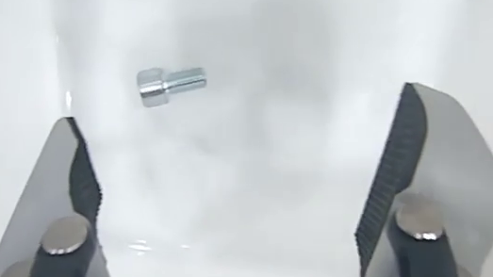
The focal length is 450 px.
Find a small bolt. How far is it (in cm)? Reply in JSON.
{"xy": [172, 83], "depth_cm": 15.9}
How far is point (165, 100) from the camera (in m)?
0.163
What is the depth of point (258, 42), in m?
0.151
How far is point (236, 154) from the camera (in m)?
0.173
